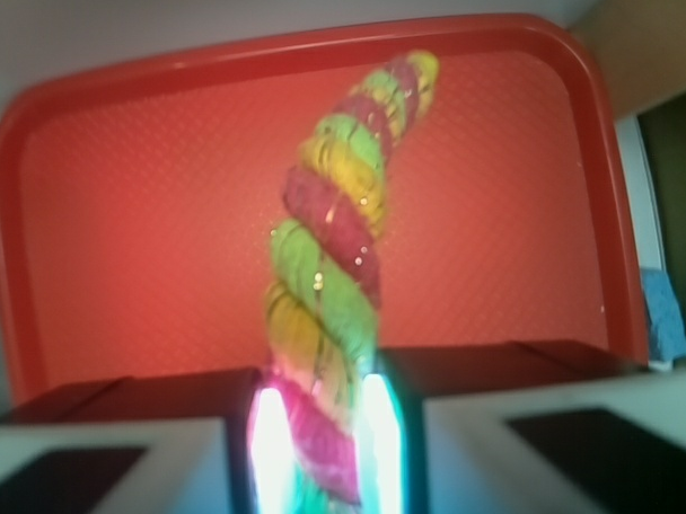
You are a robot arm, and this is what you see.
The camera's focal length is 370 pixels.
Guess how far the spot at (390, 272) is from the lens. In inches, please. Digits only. 9.0
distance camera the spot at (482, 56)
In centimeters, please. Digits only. 23.7
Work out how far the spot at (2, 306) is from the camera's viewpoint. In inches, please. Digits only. 8.0
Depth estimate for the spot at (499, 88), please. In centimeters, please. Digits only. 23.7
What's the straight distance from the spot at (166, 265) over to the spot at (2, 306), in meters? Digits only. 0.106
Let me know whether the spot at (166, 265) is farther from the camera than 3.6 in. yes
